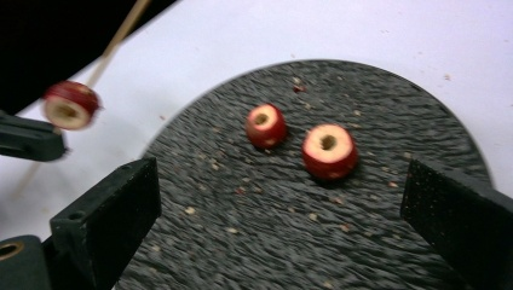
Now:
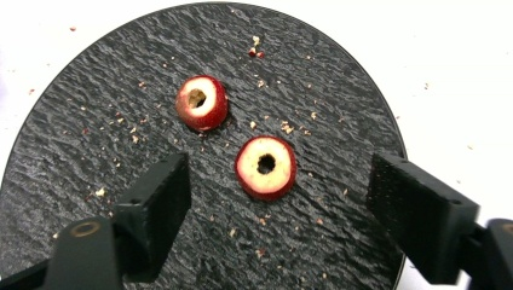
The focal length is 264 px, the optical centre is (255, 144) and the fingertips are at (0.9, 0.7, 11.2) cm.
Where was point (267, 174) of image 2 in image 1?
[331, 150]
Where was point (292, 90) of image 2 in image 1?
[334, 104]
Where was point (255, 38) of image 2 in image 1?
[296, 79]
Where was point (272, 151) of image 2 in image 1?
[331, 132]
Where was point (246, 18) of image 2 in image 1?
[286, 71]
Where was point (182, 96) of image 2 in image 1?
[249, 119]
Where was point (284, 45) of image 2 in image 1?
[320, 78]
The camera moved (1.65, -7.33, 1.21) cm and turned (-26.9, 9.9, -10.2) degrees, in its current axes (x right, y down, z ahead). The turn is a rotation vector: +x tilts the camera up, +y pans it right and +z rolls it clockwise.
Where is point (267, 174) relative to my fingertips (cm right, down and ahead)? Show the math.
Match in image 1: (331, 150)
Lens distortion: small
Corrected for the turn = (331, 150) rotated by (26.9, -9.9, 10.2) degrees = (297, 31)
Disparity in y = 31 - 174 = -143 px
Pixels from centre = 31 - 144 = -113 px
Depth = (focal length · move down - pixels from centre · move ahead) / disparity = (264 · (-7.33) - (-113) · 1.21) / (-143) = (-1935.12 - (-136.73)) / (-143) = -1798.39 / (-143) = 12.6 cm
Right of the camera = (x - centre x) · depth / focal length = (267 - 255) · 12.6 / 264 = 0.6 cm
Down from the camera = (y - centre y) · depth / focal length = (174 - 144) · 12.6 / 264 = 1.4 cm
From the fingertips = (right, down, depth) - fingertips = (0.6, 1.4, 12.6) - (0.9, 0.7, 11.2) = (-0.3, 0.7, 1.4) cm
Between the fingers? maybe
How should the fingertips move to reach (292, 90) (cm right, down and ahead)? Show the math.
Match in image 1: (334, 104)
Lens distortion: small
Corrected for the turn = (334, 104) rotated by (26.9, -9.9, 10.2) degrees = (315, -24)
Disparity in y = -24 - 90 = -114 px
Pixels from centre = -24 - 144 = -168 px
Depth = (focal length · move down - pixels from centre · move ahead) / disparity = (264 · (-7.33) - (-168) · 1.21) / (-114) = (-1935.12 - (-203.28)) / (-114) = -1731.84 / (-114) = 15.2 cm
Right of the camera = (x - centre x) · depth / focal length = (292 - 255) · 15.2 / 264 = 2.1 cm
Down from the camera = (y - centre y) · depth / focal length = (90 - 144) · 15.2 / 264 = -3.1 cm
From the fingertips = (right, down, depth) - fingertips = (2.1, -3.1, 15.2) - (0.9, 0.7, 11.2) = (1.2, -3.8, 4.0) cm
Between the fingers? no
